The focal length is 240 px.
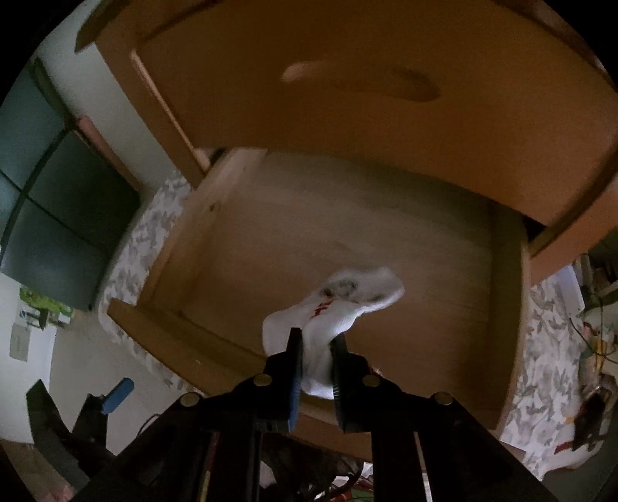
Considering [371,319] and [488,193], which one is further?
[371,319]

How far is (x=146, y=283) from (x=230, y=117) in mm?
182

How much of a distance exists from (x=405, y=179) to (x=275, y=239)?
0.183 m

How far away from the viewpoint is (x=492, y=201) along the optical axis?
246mm

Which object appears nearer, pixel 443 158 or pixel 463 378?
pixel 443 158

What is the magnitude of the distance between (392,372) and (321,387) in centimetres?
13.4

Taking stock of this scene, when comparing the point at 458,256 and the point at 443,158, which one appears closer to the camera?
the point at 443,158

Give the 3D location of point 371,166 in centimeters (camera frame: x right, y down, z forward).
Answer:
(7.9, -14.1, 29.0)

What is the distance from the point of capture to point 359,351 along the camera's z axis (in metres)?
0.217

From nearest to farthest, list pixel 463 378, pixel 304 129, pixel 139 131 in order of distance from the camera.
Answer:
pixel 304 129 < pixel 463 378 < pixel 139 131

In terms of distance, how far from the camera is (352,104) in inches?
5.00

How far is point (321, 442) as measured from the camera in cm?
10.8

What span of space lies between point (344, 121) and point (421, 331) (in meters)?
0.199

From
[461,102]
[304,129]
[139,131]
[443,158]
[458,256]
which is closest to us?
[461,102]

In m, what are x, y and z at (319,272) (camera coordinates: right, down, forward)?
(0.006, 0.001, 0.251)

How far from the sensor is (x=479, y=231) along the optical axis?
0.241m

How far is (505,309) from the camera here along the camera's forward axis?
17.5cm

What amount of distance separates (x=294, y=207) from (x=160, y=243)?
0.454 m

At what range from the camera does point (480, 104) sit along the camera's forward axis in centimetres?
8.5

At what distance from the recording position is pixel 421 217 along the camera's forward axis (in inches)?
10.13

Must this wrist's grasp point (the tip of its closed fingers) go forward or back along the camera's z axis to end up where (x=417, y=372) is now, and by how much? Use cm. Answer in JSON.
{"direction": "forward", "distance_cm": 7.0}

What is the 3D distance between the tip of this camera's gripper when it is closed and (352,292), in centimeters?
4.1

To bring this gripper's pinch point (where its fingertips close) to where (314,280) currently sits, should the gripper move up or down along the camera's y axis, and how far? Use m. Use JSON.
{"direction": "up", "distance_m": 0.027}

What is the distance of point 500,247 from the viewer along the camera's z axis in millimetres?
213

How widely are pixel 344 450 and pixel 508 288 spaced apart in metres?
0.211

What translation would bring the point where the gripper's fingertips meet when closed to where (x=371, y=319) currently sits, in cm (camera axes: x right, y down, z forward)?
(5.6, 1.1, 9.7)

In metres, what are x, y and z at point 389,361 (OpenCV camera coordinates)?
(0.073, 0.086, 0.208)
